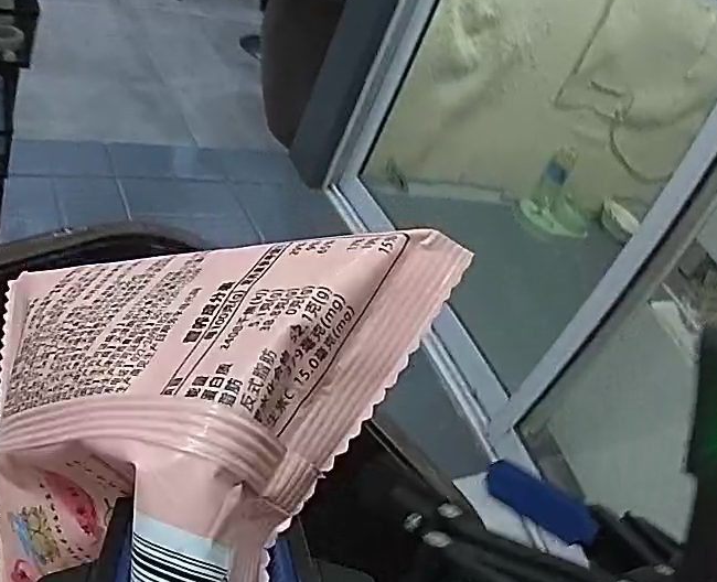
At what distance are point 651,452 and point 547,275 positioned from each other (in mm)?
806

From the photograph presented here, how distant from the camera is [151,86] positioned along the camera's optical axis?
2173mm

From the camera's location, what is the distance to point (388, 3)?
1.486 metres

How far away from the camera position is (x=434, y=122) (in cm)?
174.6

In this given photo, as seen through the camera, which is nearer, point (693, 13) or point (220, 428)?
point (220, 428)

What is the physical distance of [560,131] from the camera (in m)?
2.014

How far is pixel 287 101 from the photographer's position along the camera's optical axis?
2.072 m

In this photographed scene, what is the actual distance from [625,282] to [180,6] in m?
2.611

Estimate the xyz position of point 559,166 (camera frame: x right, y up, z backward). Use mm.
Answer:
(665, 402, -2121)

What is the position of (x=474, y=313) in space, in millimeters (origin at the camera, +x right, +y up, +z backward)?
(266, -48, -1529)

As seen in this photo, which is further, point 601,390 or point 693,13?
point 693,13

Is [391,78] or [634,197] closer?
[391,78]

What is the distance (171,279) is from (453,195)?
188.6cm

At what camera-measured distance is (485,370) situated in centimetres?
139.1

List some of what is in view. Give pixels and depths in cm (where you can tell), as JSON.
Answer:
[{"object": "pink snack wrapper", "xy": [204, 365], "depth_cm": 10.5}, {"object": "glass partition", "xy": [624, 69]}]

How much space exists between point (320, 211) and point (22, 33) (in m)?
1.203

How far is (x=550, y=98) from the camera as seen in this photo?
6.223ft

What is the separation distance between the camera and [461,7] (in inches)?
60.33
